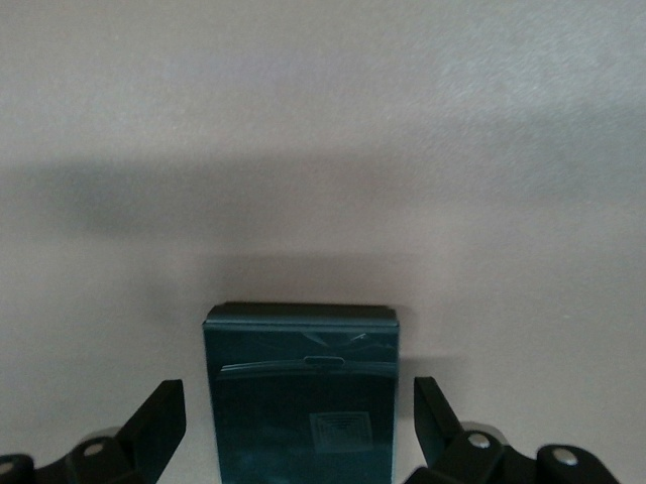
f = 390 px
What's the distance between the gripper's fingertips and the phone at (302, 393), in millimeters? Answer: ~30 mm.
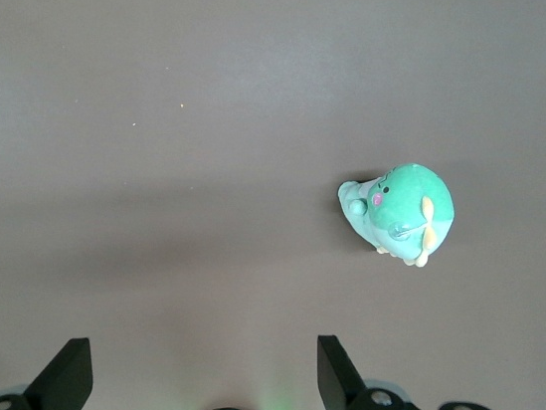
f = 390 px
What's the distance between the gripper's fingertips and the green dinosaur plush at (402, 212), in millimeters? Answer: ~382 mm.
